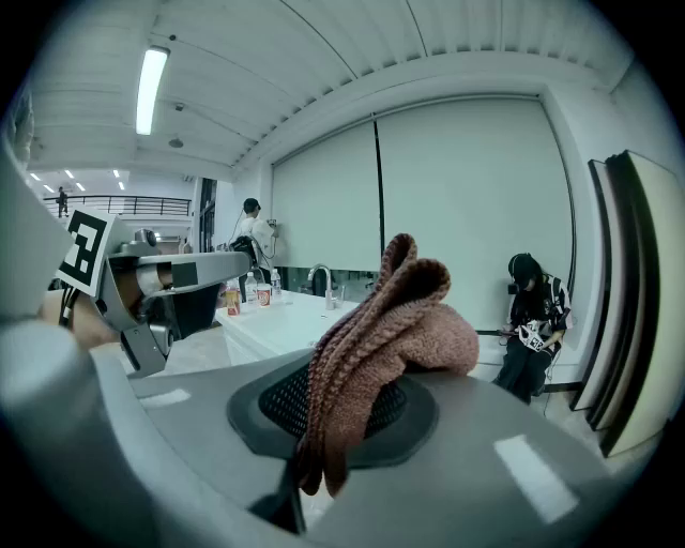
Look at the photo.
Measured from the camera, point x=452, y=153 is 3 feet away.
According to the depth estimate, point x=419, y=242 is 4 feet from the camera.
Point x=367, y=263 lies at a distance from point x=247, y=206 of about 5 feet.
